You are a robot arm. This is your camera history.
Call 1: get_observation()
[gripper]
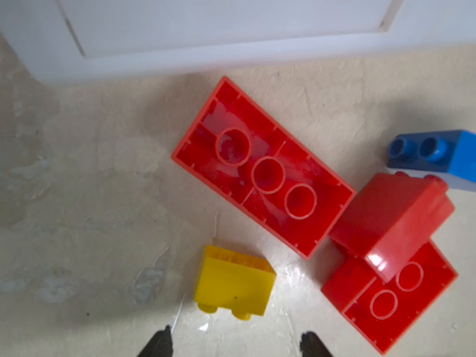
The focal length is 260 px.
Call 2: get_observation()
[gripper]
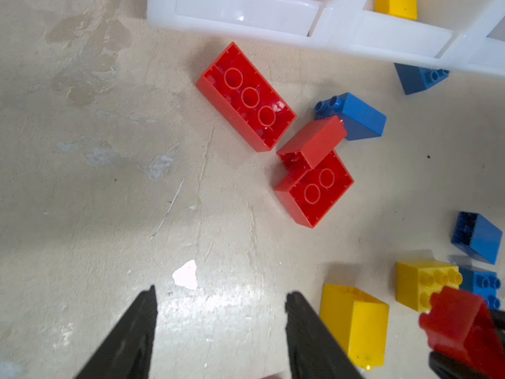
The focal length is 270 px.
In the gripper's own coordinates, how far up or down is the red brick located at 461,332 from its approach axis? Down by 0.058 m.
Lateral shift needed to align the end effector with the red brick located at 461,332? Right by 0.128 m.
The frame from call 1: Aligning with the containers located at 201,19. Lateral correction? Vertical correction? Left by 0.009 m, up by 0.098 m.
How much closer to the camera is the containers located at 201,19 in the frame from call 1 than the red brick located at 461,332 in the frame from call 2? 0.076 m.
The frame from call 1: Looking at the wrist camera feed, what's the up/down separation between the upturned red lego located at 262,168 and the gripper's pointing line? Up by 0.054 m.
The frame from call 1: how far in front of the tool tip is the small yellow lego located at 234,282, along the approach 0.021 m.
